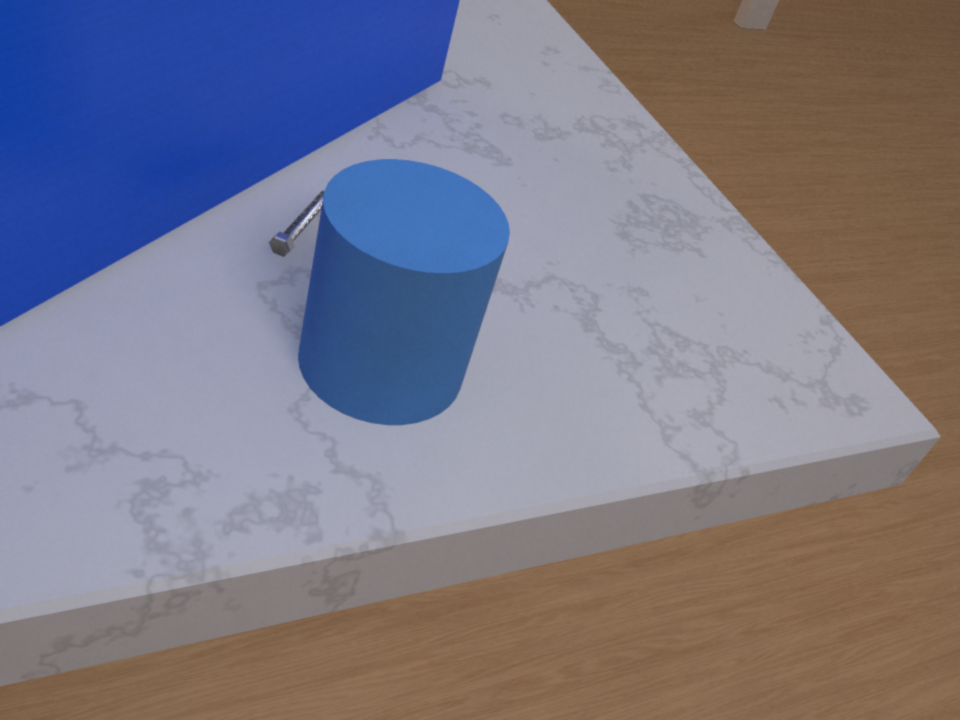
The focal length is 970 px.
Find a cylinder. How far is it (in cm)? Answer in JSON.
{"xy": [398, 289], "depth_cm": 21.9}
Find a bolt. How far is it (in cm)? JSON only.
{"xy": [297, 226], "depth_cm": 29.3}
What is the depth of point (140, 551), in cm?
20.6
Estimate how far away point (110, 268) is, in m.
0.27
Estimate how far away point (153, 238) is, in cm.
27.6
